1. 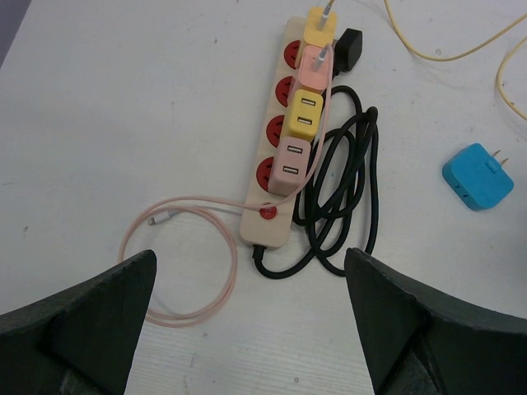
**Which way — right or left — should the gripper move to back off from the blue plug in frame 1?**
Left.

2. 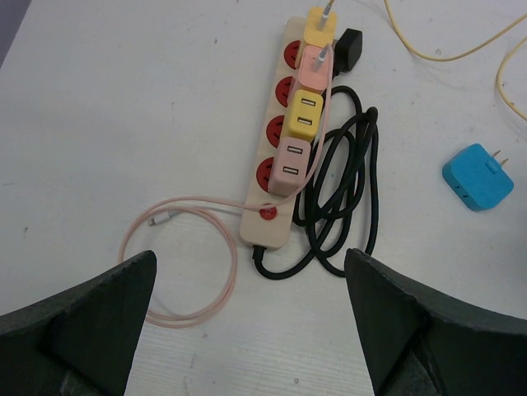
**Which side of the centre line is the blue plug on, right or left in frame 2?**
Right.

